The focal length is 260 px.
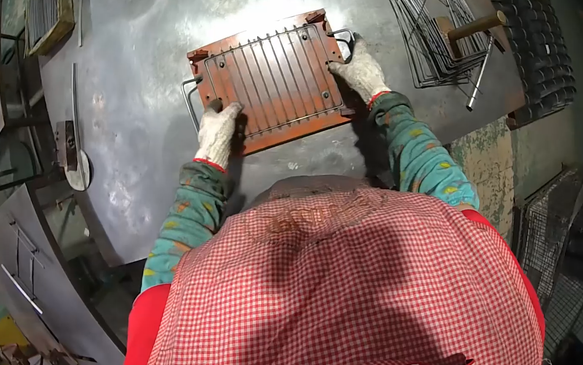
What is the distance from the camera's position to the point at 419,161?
0.34 meters

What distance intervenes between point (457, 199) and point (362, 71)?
10.51 inches

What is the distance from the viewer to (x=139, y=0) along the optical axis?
44.3 centimetres

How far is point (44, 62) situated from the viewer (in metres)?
0.47

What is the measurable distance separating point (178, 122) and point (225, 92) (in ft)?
0.40

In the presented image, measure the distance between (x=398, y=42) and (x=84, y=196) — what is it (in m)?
0.90

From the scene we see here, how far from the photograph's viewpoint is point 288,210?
28.1 centimetres

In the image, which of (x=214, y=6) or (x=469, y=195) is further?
(x=214, y=6)

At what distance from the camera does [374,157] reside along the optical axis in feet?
1.75

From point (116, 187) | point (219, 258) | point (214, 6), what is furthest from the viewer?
point (116, 187)

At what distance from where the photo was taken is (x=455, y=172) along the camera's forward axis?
0.31m

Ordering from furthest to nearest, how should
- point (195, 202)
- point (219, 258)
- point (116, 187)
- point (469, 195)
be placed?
point (116, 187)
point (195, 202)
point (469, 195)
point (219, 258)

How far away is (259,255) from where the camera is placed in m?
0.22

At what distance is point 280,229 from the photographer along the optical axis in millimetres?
251

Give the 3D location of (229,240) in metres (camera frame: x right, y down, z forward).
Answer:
(-0.060, 0.058, 0.250)

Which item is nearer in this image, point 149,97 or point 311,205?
point 311,205

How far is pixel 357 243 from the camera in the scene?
20.7cm

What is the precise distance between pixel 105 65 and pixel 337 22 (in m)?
0.57

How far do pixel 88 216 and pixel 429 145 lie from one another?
82.2 cm

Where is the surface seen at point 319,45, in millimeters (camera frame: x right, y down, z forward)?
(65, -281, 484)

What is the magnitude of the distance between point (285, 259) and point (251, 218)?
0.07 metres

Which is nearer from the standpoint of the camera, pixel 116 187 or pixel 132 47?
pixel 132 47

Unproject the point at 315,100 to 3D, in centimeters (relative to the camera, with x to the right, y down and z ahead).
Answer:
(5.2, -16.7, 51.3)
